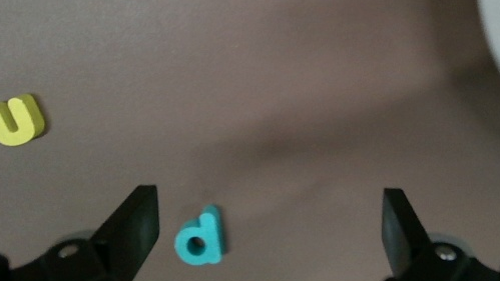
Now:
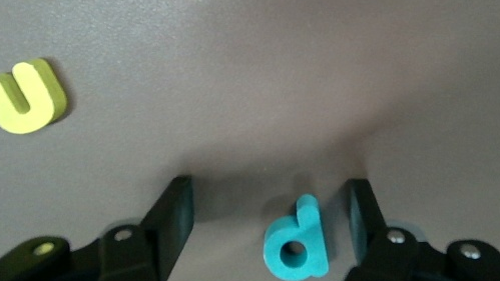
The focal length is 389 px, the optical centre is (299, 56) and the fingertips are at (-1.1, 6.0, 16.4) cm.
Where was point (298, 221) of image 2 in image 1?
[200, 222]
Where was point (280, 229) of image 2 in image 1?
[187, 228]
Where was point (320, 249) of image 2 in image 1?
[215, 243]
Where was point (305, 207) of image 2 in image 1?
[205, 213]
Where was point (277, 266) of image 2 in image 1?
[184, 254]
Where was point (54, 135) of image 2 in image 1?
[34, 148]
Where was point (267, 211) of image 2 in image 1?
[181, 215]
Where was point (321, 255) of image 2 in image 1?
[216, 248]
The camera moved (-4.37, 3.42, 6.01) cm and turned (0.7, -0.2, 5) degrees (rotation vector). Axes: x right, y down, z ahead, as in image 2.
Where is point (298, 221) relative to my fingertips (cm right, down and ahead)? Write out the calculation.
In image 1: (200, 222)
Lens distortion: small
Without the rotation = (200, 222) rotated by (-0.7, 0.2, -5) degrees = (216, 235)
Shift in x = 216 - 298 = -82 px
Pixels from centre = 216 - 299 = -83 px
Depth = (focal length * move right - pixels from centre * move ahead) / shift = (389 * (-4.37) - (-83) * 6.01) / (-82) = (-1699.93 - (-498.83)) / (-82) = -1201.1 / (-82) = 14.6 cm
Right of the camera = (x - centre x) * depth / focal length = (298 - 299) * 14.6 / 389 = 0.0 cm
Down from the camera = (y - centre y) * depth / focal length = (221 - 56) * 14.6 / 389 = 6.2 cm
Offset = (right, down, depth) - fingertips = (0.0, 6.2, 14.6) - (-1.1, 6.0, 16.4) = (1.1, 0.2, -1.8) cm
Between the fingers? yes
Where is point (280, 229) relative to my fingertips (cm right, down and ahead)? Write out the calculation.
In image 1: (187, 228)
Lens distortion: small
Without the rotation = (187, 228) rotated by (-0.7, 0.2, -5) degrees = (204, 243)
Shift in x = 204 - 280 = -76 px
Pixels from centre = 204 - 299 = -95 px
Depth = (focal length * move right - pixels from centre * move ahead) / shift = (389 * (-4.37) - (-95) * 6.01) / (-76) = (-1699.93 - (-570.95)) / (-76) = -1128.98 / (-76) = 14.9 cm
Right of the camera = (x - centre x) * depth / focal length = (280 - 299) * 14.9 / 389 = -0.7 cm
Down from the camera = (y - centre y) * depth / focal length = (229 - 56) * 14.9 / 389 = 6.6 cm
Offset = (right, down, depth) - fingertips = (-0.7, 6.6, 14.9) - (-1.1, 6.0, 16.4) = (0.4, 0.6, -1.5) cm
Between the fingers? yes
